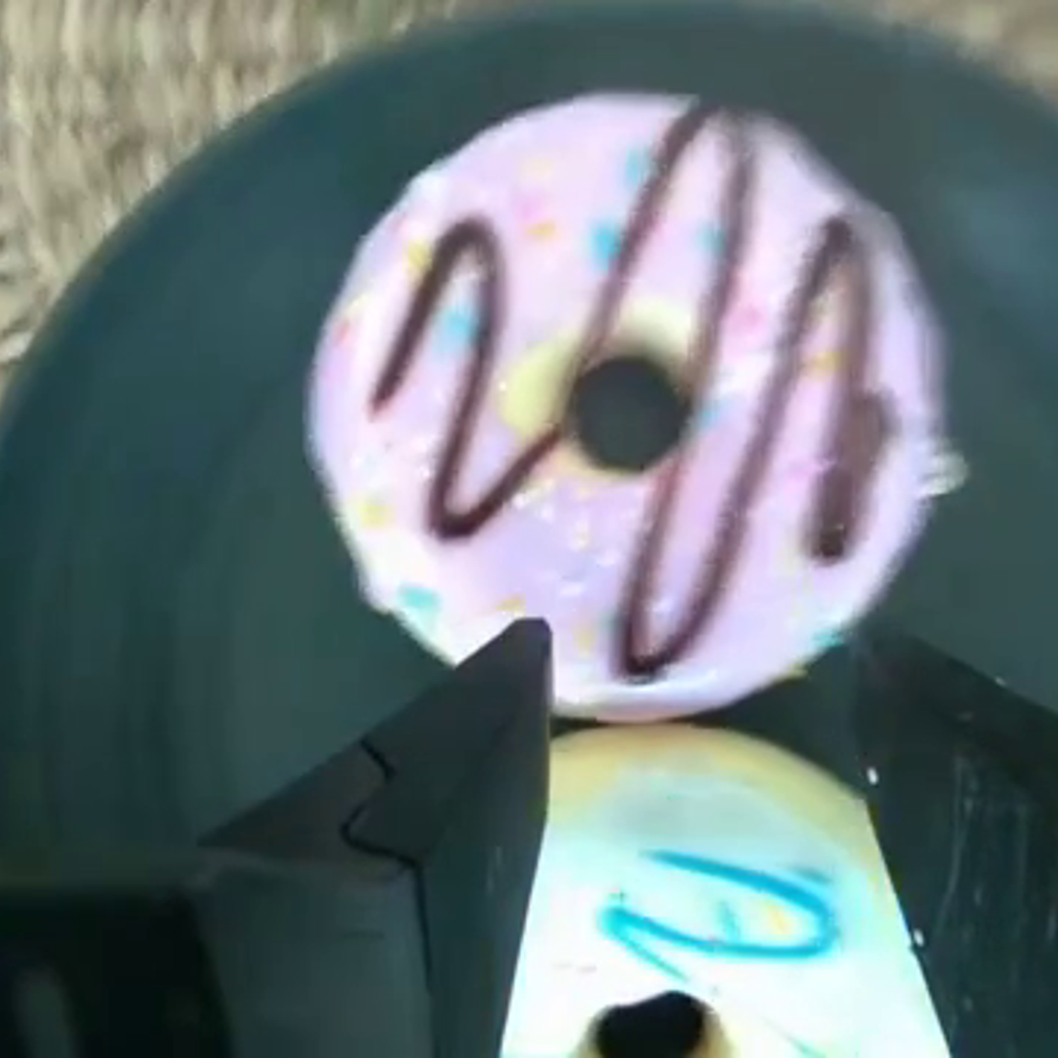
Image-space vertical direction needed to move the pink donut at (627, 404) onto the cream donut at (686, 912): up or down?
A: down
B: up
A

In this gripper camera view, is the pink donut at (627, 404) narrow enough to fit between fingers that open to 0.04 meters?
A: No
B: Yes
A

